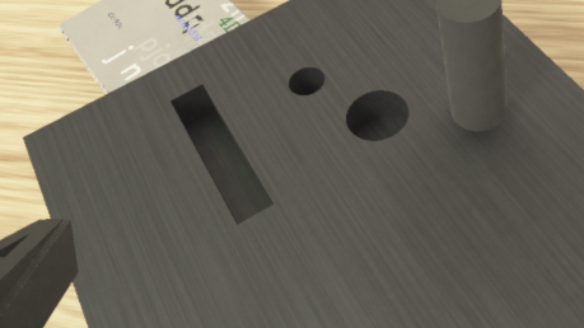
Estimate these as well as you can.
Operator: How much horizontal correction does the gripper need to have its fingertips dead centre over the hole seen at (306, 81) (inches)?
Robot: around 4.3 inches
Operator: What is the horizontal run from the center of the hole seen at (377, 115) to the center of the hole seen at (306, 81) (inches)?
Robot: around 1.1 inches
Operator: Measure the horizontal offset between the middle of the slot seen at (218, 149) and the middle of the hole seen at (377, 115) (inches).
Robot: around 2.0 inches
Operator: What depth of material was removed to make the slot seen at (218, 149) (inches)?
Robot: around 0.6 inches
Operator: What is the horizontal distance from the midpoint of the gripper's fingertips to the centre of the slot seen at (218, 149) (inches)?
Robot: around 3.9 inches
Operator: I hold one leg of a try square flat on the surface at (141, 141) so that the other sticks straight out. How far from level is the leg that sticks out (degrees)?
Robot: around 90°
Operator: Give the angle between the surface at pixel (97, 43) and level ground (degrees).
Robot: around 0°
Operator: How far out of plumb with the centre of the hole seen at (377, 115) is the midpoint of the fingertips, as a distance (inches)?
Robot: around 3.4 inches
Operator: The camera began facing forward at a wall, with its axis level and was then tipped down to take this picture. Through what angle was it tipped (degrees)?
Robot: around 52°
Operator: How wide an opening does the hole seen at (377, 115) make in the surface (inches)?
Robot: around 0.8 inches
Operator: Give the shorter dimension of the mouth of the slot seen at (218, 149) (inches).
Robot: around 0.5 inches
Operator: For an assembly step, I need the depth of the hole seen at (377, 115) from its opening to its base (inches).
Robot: around 0.5 inches
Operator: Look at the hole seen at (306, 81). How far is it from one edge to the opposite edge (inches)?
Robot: around 0.5 inches
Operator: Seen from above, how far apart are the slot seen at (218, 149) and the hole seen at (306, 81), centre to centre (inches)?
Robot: around 1.4 inches
